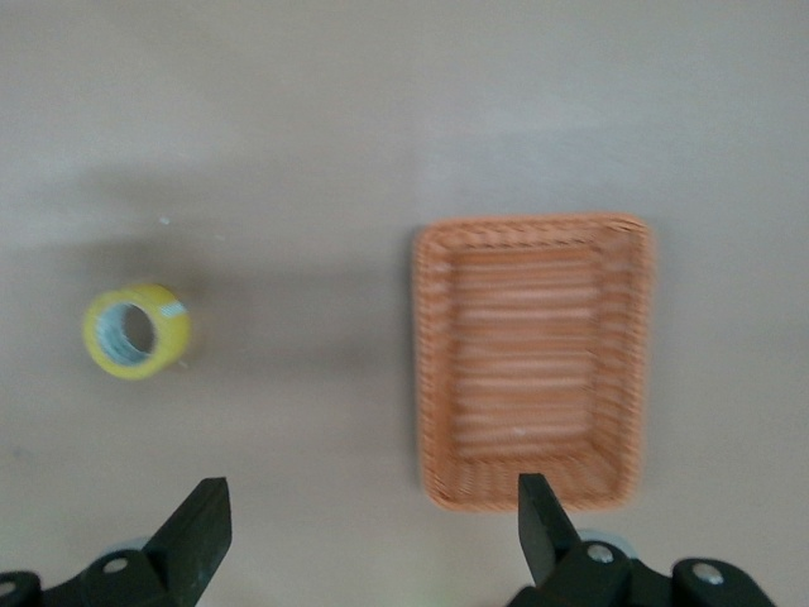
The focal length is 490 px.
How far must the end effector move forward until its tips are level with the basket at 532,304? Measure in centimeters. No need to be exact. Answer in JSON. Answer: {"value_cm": 41}
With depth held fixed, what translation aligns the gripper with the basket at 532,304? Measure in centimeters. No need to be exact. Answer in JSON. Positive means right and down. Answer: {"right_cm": 16, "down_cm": -1}
